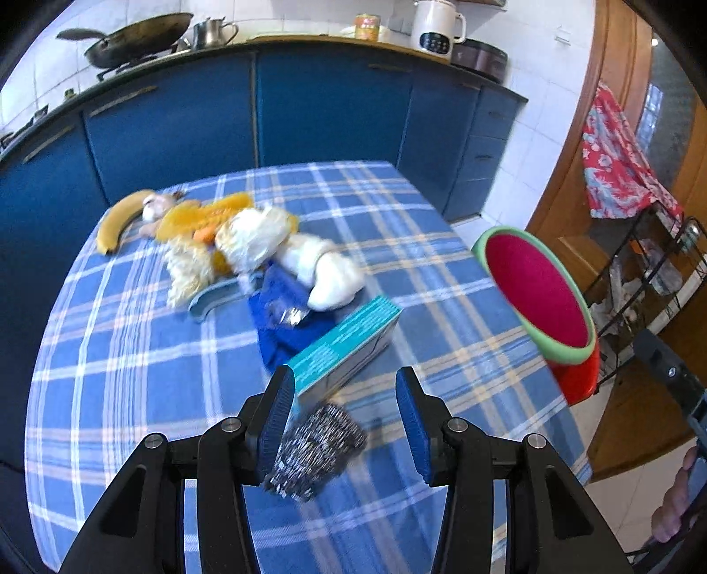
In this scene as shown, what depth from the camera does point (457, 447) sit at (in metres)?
0.068

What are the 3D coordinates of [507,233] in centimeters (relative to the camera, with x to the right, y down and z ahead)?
(27.0, -11.4, 39.4)

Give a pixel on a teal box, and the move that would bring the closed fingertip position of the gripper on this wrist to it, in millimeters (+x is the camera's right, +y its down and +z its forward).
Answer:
(350, 345), offset (2, -9, 30)

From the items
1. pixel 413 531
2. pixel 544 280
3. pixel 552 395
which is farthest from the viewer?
pixel 544 280

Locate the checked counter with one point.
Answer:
[133, 353]

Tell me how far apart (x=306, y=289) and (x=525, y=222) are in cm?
146.8

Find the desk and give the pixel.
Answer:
(133, 375)

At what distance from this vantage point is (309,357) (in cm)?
15.3

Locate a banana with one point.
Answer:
(118, 219)

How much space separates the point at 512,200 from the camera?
121.9cm

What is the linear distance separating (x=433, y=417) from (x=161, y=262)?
1.030ft

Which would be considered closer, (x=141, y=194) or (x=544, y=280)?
(x=141, y=194)

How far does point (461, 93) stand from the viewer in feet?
2.318

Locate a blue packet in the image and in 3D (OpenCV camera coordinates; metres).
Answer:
(287, 318), at (-0.044, 0.012, 0.198)

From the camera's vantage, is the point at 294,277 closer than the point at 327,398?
No

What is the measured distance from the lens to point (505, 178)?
118.9 centimetres

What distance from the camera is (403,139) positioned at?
766 mm

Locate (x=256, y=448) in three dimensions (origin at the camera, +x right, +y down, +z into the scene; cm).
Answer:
(-2.7, 4.3, 6.9)

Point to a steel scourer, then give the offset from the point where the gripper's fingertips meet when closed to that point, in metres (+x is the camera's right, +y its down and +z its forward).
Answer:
(316, 450), offset (-0.017, 0.047, 0.002)

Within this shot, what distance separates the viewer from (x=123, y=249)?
27.0 centimetres

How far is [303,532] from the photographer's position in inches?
4.88

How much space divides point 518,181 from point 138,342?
1.590 m

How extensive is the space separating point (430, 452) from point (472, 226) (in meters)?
1.522
